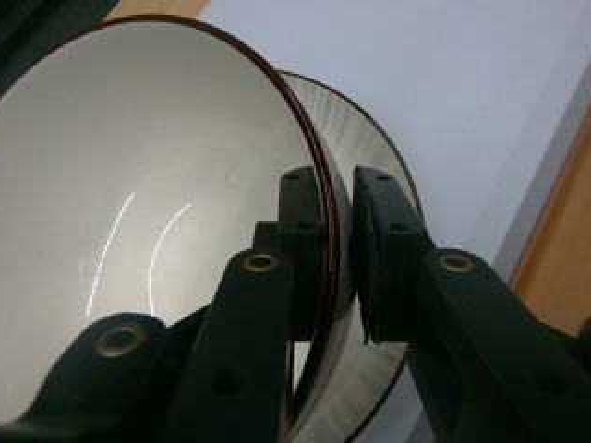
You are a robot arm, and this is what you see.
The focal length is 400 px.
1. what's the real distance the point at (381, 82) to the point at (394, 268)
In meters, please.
0.156 m
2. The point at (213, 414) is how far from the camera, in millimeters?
47 mm
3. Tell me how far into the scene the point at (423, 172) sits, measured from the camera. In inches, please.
7.4 in
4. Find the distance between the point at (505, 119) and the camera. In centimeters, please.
18.7 cm
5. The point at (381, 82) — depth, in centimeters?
21.0 cm
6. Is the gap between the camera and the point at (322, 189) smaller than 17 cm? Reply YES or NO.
YES
